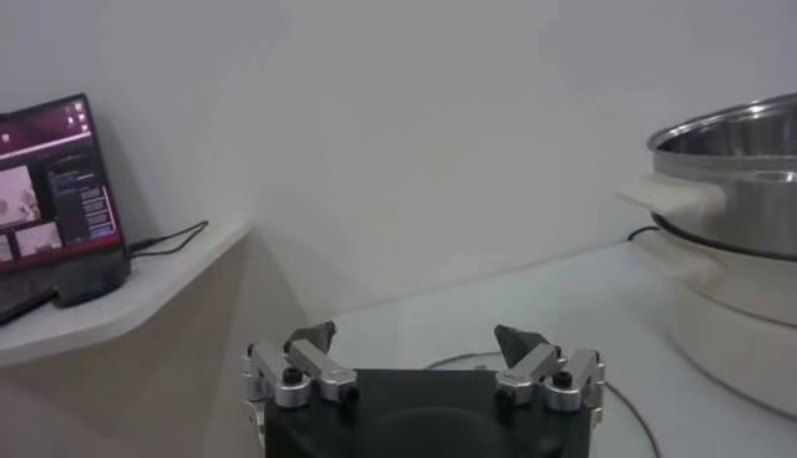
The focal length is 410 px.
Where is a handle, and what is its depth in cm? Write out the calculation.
Location: (676, 198)
Endpoints: (622, 187), (724, 208)
Span in the image = sqrt((724 - 622)^2 + (208 - 187)^2) = 104 px
True span: about 8.4 cm
Distance = focal length * true span / span in the image = 410 * 8.4 / 104 = 33.1 cm
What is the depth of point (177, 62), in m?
0.620
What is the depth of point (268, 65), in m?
0.618
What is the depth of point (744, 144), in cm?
43.6
